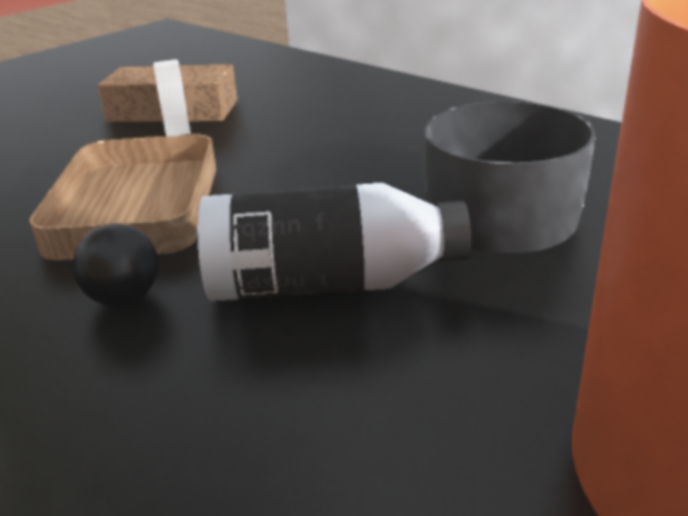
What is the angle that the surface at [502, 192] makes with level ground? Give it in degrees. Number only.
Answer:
89
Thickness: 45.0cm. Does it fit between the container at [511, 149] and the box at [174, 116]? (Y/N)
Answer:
N
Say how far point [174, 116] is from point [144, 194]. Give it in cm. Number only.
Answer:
10.6
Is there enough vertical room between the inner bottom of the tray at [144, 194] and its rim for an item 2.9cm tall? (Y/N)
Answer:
N
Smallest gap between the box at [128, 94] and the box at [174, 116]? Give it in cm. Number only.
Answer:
1.6
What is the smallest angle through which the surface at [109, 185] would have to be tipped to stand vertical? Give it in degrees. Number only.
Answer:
90
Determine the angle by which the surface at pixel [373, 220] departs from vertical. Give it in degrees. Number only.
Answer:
47
